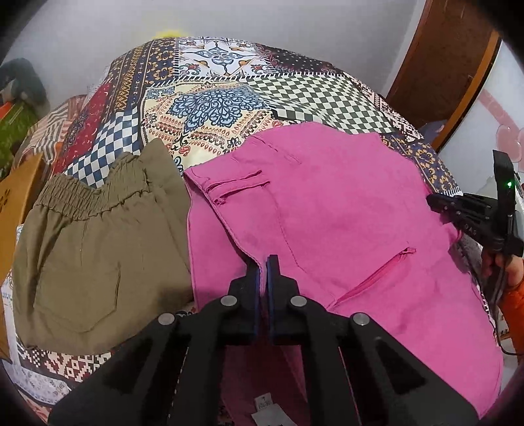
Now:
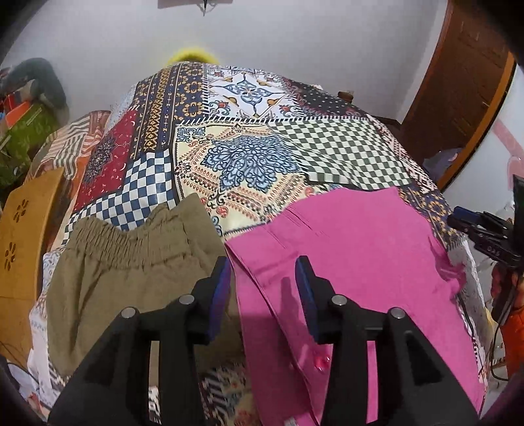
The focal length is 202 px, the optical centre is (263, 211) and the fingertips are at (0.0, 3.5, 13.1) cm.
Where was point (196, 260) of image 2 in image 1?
[152, 196]
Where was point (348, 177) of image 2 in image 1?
[323, 119]
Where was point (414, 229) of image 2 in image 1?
[401, 169]
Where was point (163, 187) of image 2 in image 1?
[130, 140]
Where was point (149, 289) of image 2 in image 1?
[106, 235]
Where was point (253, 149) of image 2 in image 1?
[219, 93]
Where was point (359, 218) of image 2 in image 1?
[334, 146]
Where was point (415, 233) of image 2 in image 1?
[402, 172]
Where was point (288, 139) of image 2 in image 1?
[259, 90]
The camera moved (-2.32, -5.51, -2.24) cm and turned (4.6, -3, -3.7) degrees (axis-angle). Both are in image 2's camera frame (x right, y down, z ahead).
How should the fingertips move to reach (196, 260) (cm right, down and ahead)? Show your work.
In image 1: (152, 196)
Lens distortion: too large to triangulate
Estimated depth ~ 18.7 cm
Right of the camera ~ -6.6 cm
Down from the camera ~ 4.9 cm
Offset = (right, down, depth) - fingertips = (-6.6, 4.9, 18.7) - (0.0, 3.5, 13.1) = (-6.6, 1.4, 5.6) cm
Would the fingertips close on that exact spot? no
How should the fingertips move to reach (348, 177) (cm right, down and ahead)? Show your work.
In image 1: (323, 119)
Lens distortion: too large to triangulate
Estimated depth ~ 29.6 cm
Right of the camera ~ 13.6 cm
Down from the camera ~ -5.3 cm
Offset = (right, down, depth) - fingertips = (13.6, -5.3, 29.6) - (0.0, 3.5, 13.1) = (13.6, -8.8, 16.5) cm
Would the fingertips close on that exact spot? no
